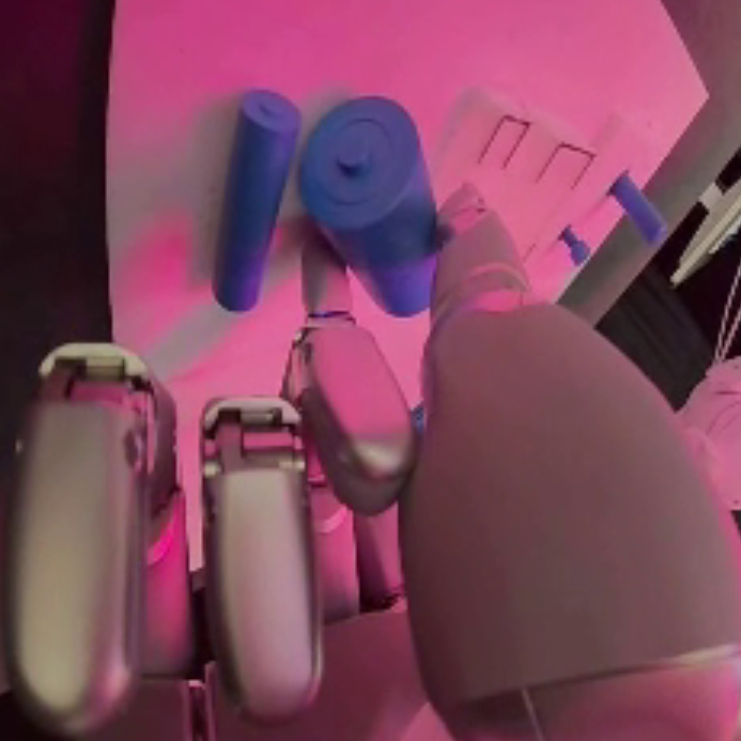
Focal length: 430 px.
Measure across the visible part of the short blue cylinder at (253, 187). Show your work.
Actual size ~ 4.9 cm
Edge pixels: (226, 305), (275, 93)
Apparent size = sqrt((275 - 226)**2 + (305 - 93)**2) = 218 px
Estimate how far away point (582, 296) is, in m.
0.50
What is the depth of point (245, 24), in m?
0.08
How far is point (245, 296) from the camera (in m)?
0.11
